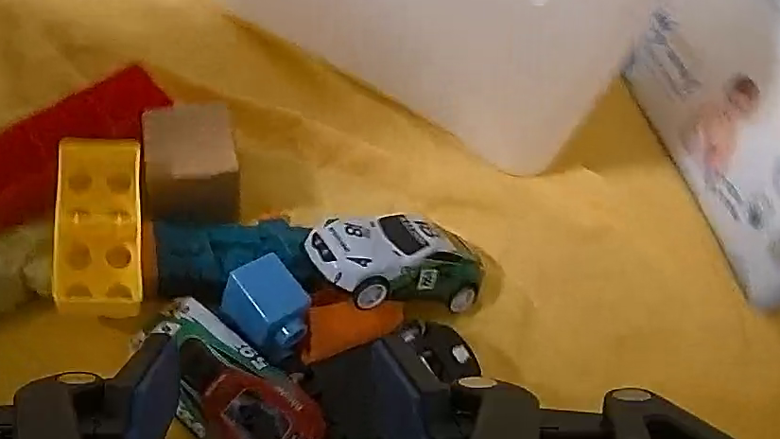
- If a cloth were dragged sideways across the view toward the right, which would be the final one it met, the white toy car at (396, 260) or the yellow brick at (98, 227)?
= the white toy car
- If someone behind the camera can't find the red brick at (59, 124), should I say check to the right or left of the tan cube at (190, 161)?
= left
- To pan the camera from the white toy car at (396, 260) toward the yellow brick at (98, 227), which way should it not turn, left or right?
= right
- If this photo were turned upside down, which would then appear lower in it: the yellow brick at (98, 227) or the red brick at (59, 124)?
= the red brick
